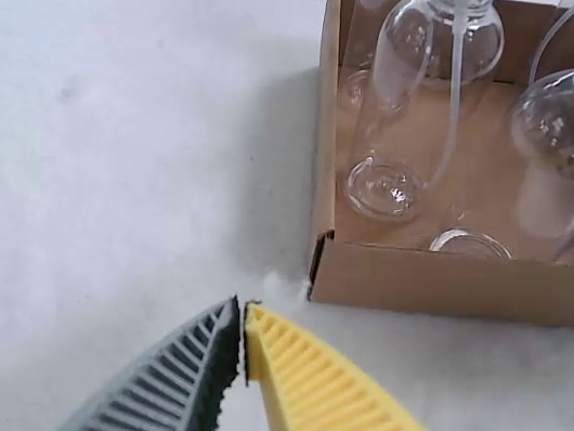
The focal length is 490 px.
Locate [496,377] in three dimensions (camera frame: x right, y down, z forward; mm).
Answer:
(101, 78, 240)

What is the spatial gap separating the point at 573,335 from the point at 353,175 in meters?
0.141

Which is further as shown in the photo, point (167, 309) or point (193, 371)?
point (167, 309)

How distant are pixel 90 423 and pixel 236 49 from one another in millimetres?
308

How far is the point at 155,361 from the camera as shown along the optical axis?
0.327 feet

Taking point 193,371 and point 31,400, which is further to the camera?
point 31,400

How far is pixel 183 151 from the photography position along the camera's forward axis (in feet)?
0.979

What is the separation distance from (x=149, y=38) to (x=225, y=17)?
5.9 centimetres

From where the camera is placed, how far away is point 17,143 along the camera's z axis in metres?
0.294

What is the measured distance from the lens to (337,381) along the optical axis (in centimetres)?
10.1

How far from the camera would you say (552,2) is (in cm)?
39.2

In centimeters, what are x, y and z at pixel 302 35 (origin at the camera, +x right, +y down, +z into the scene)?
(1.2, -13.3, 36.0)

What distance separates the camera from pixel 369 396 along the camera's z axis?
0.313ft

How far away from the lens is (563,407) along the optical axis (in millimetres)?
234

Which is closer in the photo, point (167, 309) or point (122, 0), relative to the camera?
point (167, 309)

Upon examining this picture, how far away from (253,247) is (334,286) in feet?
0.176

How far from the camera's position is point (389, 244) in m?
0.279
